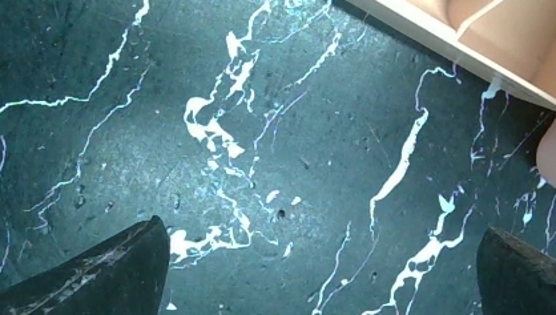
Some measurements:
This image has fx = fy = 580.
further back: point [166, 88] or point [487, 194]:
point [487, 194]
viewer distance to point [246, 270]:
26.0 cm
point [246, 270] ↔ point [166, 88] distance:
9.0 cm
point [176, 152] camera depth:
23.2 cm
Euclidean point [321, 269]–point [487, 194]:
9.6 cm
point [44, 84] depth value:
21.0 cm
